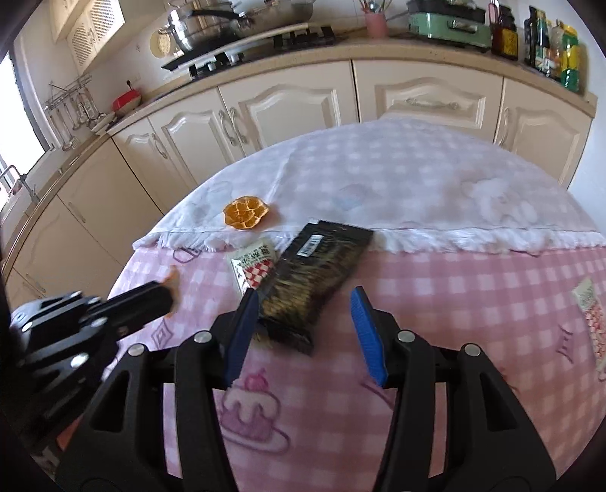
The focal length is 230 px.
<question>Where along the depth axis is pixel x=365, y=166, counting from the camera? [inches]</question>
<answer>8.7</answer>
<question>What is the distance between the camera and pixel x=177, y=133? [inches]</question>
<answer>30.6</answer>
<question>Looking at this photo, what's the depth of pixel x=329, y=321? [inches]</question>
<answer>5.3</answer>
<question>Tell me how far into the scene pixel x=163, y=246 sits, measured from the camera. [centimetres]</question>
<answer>21.0</answer>
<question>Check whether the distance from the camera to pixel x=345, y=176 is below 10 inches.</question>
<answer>yes</answer>
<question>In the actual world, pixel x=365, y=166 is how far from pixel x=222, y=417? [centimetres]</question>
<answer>24.1</answer>
